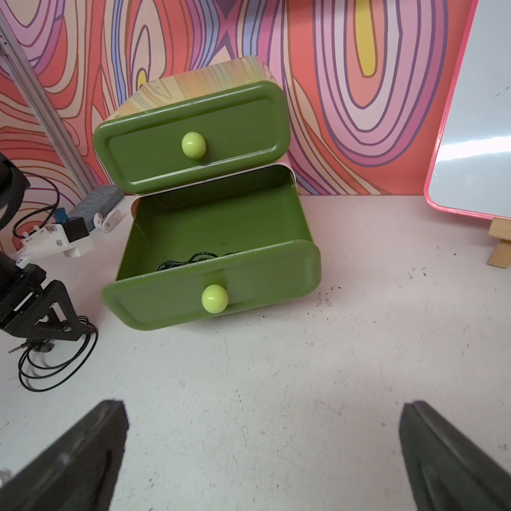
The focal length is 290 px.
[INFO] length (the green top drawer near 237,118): 20 cm.
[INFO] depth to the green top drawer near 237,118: 30 cm.
